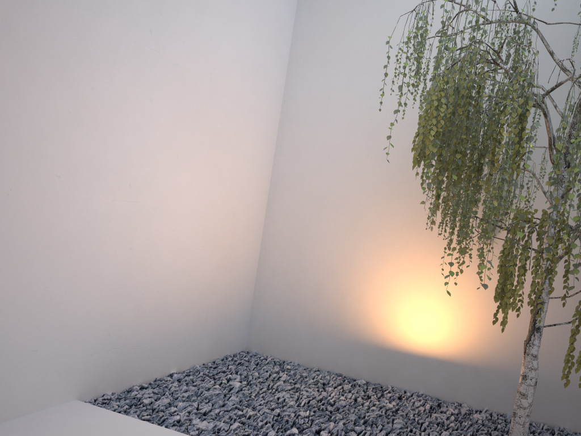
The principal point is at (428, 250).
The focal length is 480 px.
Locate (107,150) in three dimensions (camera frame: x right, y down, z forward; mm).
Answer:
(-1724, -537, 2576)

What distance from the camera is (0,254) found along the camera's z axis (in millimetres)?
2168

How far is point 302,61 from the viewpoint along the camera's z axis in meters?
3.93

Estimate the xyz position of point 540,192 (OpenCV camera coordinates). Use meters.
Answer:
(0.82, -0.41, 3.40)

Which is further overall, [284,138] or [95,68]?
[284,138]

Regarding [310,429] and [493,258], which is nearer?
[310,429]

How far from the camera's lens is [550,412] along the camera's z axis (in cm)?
338

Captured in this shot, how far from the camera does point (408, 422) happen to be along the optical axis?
3063mm

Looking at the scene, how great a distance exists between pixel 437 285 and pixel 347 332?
2.72 feet

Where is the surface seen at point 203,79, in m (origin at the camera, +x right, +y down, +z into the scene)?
(-1.47, -1.12, 3.13)

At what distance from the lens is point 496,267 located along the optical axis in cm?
349

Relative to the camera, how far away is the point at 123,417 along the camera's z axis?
2.53 metres

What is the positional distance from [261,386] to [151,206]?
4.59ft

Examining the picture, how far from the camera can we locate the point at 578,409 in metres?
3.33

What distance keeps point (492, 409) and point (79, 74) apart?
3237 millimetres

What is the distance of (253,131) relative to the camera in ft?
12.1

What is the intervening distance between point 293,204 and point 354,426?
191 cm

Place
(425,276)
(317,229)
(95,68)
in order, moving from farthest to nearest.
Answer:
(317,229)
(425,276)
(95,68)

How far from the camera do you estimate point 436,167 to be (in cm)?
221

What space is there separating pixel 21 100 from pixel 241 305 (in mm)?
2133

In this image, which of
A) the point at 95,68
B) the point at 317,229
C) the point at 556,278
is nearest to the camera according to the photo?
the point at 95,68

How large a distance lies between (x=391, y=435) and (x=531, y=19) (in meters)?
2.95

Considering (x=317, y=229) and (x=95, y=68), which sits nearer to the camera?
(x=95, y=68)
